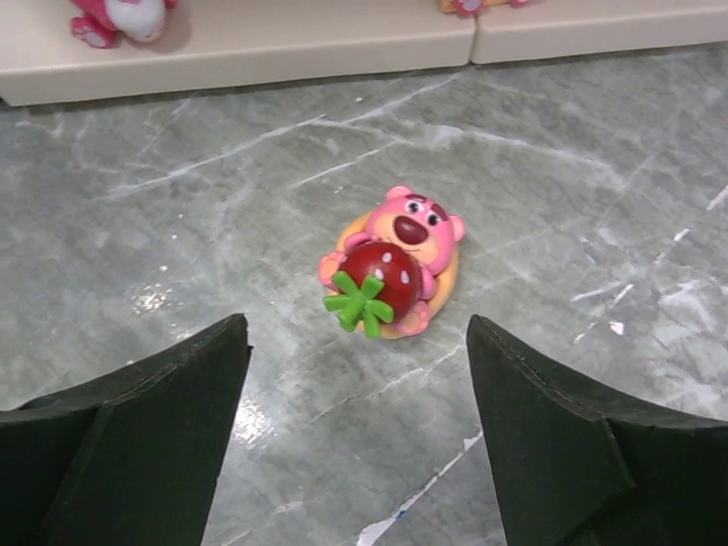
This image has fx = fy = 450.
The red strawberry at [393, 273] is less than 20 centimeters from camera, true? yes
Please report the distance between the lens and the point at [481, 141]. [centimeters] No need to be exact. approx. 22 centimeters
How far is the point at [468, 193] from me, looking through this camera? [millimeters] approx. 216 millimeters
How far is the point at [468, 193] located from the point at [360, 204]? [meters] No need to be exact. approx. 0.05 meters
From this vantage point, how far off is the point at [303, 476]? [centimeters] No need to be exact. approx. 19 centimeters
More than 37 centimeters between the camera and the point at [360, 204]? no
